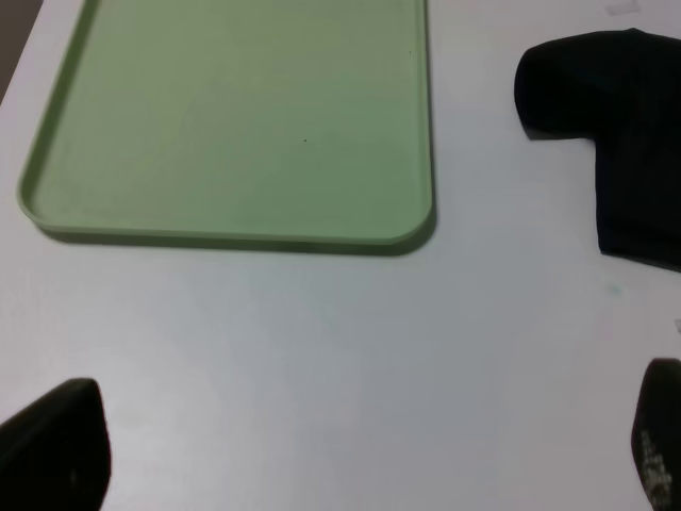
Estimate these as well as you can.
### Report the depth value at the surface at (172,101). Use a full sentence.
The z-distance from the camera to the surface at (172,101) is 47.3 cm.

### what depth is the surface at (268,54) at
Use a full sentence.
Seen from the camera, the surface at (268,54) lies at a depth of 50.0 cm.

### Estimate the true distance between the surface at (272,456) and the surface at (463,18). Use a full sentence.
The surface at (272,456) and the surface at (463,18) sit about 37.6 cm from each other.

### I'm trying to tell which is farther from the camera, the surface at (108,178) or the surface at (463,18). Use a full sentence.
Of the surface at (108,178) and the surface at (463,18), the camera is farther from the surface at (463,18).

### How far is the surface at (419,163) from me, looking through this camera? Use a full sentence.
The surface at (419,163) appears at a camera distance of 44.8 cm.

### Compute the norm of the vector from the surface at (419,163) to the surface at (172,101). Use a full sentence.
The surface at (419,163) and the surface at (172,101) sit about 18.5 cm from each other.

### Tell me how far into the scene the surface at (76,105) sits, measured from the camera. Use a full sentence.
Along the camera's viewing axis, the surface at (76,105) is 46.8 cm out.

